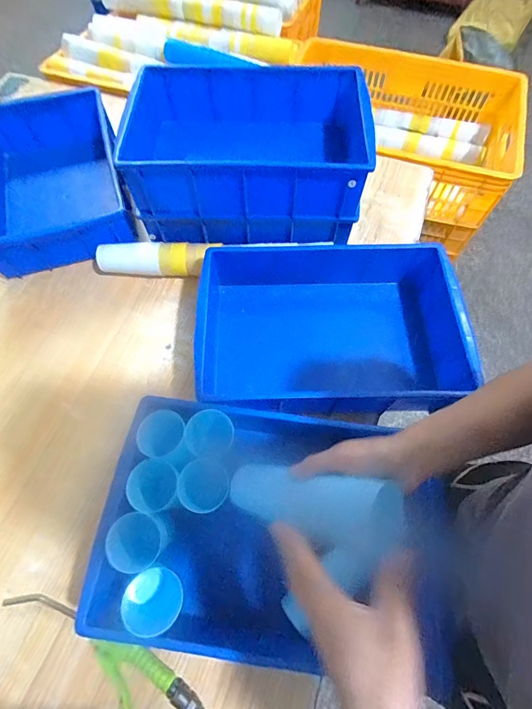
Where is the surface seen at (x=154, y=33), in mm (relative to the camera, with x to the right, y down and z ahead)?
(-324, -930, 1009)

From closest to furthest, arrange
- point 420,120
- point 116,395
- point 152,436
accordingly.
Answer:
point 152,436
point 116,395
point 420,120

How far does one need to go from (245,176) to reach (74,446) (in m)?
0.520

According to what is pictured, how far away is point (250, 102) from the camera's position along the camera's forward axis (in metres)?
0.707

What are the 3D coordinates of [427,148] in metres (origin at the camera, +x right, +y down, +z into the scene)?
(0.551, -0.704, 1.187)

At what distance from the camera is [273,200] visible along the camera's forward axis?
1.981 feet

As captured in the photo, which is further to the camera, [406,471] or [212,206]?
[212,206]

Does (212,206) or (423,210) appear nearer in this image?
(212,206)

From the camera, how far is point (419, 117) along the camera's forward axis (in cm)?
113.5

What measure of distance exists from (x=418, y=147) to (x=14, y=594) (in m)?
1.532

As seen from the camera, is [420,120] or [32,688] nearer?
[32,688]

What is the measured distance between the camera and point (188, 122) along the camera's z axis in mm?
723

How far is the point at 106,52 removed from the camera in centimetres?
100.5

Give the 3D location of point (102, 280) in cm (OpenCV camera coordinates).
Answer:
(-32.9, -14.8, 70.1)

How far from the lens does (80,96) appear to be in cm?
84.8

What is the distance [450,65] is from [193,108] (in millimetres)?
843

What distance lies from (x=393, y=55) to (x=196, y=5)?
2.088ft

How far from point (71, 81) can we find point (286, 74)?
2.427ft

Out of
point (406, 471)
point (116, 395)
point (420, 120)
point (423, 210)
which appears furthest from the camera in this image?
point (420, 120)

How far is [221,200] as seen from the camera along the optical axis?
60.6 cm

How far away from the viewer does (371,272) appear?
63.4 cm

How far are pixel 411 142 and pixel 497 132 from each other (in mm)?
251

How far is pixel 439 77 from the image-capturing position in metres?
1.066
